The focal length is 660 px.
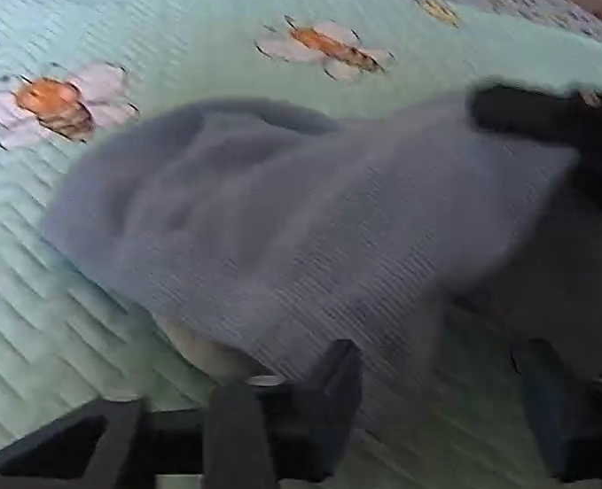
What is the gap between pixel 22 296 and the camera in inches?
12.04

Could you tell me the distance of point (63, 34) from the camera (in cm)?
55.3

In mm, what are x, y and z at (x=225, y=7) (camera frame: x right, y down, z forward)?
(-92, -262, 707)

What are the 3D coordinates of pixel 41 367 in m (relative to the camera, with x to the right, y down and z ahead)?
(-0.117, 0.055, 0.276)

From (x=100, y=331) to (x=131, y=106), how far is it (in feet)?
0.757

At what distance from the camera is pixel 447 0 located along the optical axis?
1.033 meters

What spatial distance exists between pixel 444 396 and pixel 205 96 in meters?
0.325

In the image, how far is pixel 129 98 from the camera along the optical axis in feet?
1.608

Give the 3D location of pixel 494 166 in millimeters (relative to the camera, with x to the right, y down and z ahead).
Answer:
(53, -22, 175)

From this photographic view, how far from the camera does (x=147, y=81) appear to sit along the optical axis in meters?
0.522

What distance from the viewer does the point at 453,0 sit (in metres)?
1.043

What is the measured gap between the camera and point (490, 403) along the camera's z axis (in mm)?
309

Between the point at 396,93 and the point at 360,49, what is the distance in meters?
0.111

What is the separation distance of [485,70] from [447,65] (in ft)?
0.195

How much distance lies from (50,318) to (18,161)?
138mm

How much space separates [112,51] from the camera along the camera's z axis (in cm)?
54.7

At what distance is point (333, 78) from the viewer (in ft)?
2.029

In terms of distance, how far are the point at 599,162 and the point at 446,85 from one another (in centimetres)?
53.9
